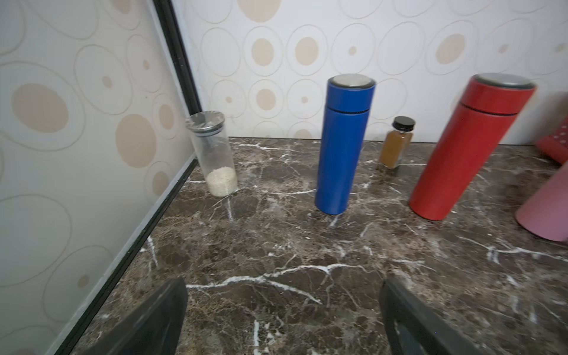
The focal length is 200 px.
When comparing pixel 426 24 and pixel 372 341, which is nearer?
pixel 372 341

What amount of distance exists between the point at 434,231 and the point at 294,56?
1.552ft

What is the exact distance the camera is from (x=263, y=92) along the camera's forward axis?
0.57 meters

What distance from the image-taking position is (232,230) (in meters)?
0.36

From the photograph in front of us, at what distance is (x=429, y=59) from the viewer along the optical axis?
1.583 feet

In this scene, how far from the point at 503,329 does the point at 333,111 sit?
0.33m

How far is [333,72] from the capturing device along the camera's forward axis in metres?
0.52

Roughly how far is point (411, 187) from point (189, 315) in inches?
18.31

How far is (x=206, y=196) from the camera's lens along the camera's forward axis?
431mm

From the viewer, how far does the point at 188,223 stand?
37.9 centimetres

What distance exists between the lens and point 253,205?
40.8 cm

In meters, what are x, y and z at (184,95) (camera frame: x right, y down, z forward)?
(-0.275, -0.214, 0.560)

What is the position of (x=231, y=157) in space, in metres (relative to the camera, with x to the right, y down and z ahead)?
(-0.103, -0.037, 0.407)

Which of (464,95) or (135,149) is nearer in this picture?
(464,95)

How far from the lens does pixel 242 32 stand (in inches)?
19.17

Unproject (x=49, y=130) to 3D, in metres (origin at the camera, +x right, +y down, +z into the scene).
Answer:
(-0.318, -0.060, 0.271)

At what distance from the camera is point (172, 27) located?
1.534ft

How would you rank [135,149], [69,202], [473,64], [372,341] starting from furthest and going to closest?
[473,64], [135,149], [69,202], [372,341]

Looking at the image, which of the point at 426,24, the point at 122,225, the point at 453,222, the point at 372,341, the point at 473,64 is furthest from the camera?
the point at 473,64

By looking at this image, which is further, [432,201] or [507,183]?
[507,183]

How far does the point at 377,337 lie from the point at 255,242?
20.7cm

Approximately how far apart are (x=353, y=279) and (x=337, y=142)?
0.627 ft

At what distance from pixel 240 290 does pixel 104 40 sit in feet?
1.47
